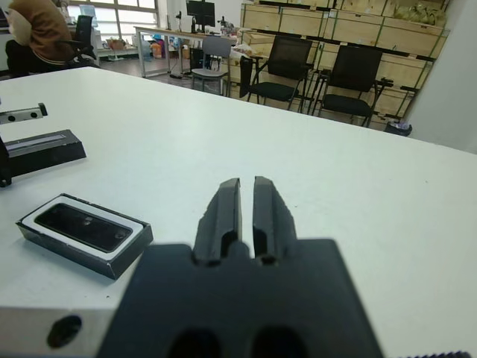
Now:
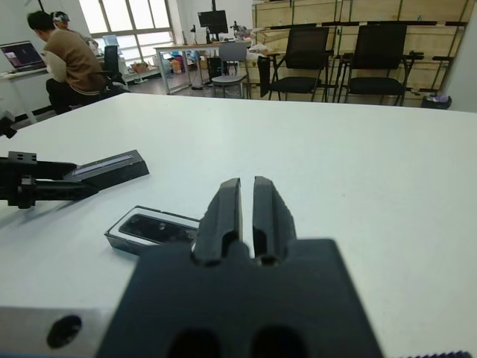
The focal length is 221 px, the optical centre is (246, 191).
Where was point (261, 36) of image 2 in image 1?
[247, 37]
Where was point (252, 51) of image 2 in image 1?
[236, 49]
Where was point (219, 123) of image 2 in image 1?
[185, 115]
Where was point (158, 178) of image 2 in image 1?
[98, 164]
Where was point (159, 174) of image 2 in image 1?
[101, 160]
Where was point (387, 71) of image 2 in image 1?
[360, 93]
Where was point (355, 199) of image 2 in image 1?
[305, 212]
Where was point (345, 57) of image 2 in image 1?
[323, 73]
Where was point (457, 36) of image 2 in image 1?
[425, 71]
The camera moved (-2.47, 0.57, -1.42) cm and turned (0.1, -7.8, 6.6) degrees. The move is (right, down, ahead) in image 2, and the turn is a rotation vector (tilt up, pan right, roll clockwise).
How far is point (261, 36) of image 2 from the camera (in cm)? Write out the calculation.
Match in image 1: (247, 37)
Lens distortion: small
With the camera's turn undone = (247, 37) rotated by (-0.1, 7.8, -6.6) degrees = (259, 36)
Shift in x = 259 - 261 = -2 px, too small to triangulate
Estimated depth: about 289.8 cm
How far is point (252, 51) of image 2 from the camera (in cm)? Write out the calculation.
Match in image 1: (236, 49)
Lens distortion: small
With the camera's turn undone = (236, 49) rotated by (-0.1, 7.8, -6.6) degrees = (250, 50)
Shift in x = 250 - 252 = -2 px, too small to triangulate
Estimated depth: about 264.8 cm
